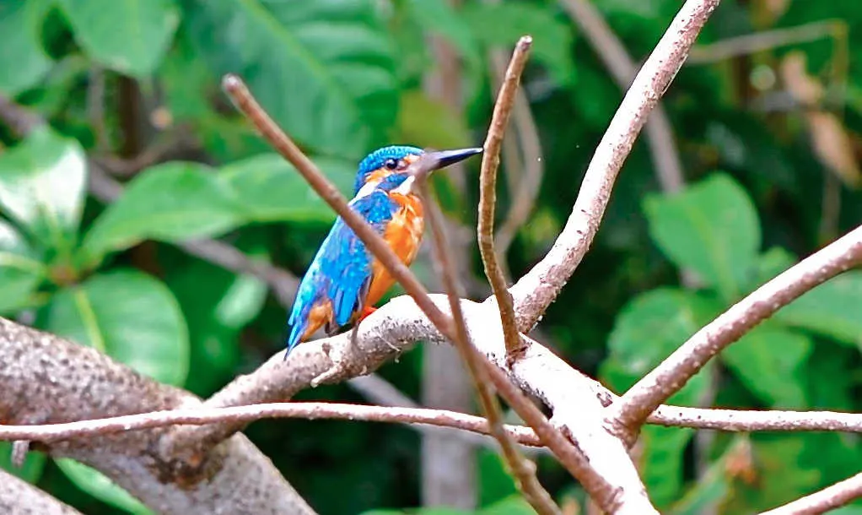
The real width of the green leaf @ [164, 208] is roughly 4.3 cm.
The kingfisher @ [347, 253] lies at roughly 89.5 cm from the camera.
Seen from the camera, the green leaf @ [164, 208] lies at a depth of 105.7 cm.
